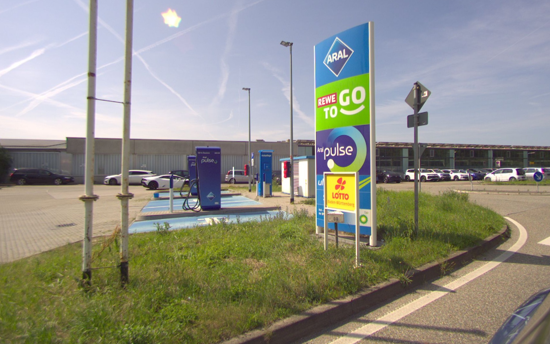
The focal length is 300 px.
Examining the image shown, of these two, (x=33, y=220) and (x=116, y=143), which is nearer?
(x=33, y=220)

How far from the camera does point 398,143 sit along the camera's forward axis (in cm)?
4301

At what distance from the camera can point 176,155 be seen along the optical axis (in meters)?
33.5

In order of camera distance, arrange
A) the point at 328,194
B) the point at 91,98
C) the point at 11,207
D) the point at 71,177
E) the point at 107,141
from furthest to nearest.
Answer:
the point at 107,141, the point at 71,177, the point at 11,207, the point at 328,194, the point at 91,98

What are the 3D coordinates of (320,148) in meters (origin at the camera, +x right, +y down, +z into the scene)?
(0.94, -0.45, 6.15)

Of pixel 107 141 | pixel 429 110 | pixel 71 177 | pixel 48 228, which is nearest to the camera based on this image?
pixel 429 110

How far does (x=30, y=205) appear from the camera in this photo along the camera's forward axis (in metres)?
14.6

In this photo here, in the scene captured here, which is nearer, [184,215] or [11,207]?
[184,215]

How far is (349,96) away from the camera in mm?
5557

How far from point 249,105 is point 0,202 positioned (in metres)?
13.9

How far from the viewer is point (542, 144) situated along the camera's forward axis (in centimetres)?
5007

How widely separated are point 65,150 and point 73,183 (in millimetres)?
3227

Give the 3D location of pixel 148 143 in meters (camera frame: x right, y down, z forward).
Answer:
(-13.50, -2.98, 32.51)

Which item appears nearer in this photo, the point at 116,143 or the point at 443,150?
the point at 116,143

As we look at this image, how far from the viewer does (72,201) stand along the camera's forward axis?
16.2 metres

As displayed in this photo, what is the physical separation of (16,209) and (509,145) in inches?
2406

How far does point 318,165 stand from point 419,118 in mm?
2038

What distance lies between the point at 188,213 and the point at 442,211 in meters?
7.79

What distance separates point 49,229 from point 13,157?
89.4 feet

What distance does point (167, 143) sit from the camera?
33053 mm

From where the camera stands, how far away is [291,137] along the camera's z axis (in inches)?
467

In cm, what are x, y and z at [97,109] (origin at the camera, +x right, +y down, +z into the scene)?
(-194, -66, 332)

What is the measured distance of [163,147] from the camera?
108ft
